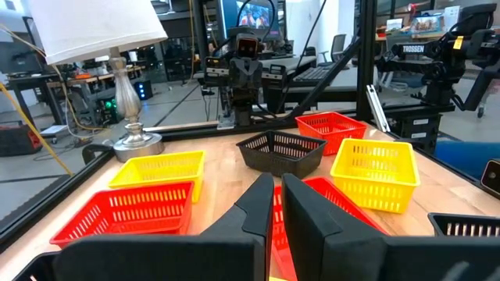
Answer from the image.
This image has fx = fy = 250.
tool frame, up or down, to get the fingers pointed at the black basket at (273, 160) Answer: down
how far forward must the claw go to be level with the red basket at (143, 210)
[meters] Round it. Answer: 0.23 m
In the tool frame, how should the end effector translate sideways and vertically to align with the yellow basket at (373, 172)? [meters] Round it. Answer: 0.21 m to the right; 0.15 m down
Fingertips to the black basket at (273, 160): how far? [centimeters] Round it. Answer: 36 cm
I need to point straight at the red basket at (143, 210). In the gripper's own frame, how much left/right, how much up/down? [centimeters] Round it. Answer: 18 cm to the left; 17 cm down
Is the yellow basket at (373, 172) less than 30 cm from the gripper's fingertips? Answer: no
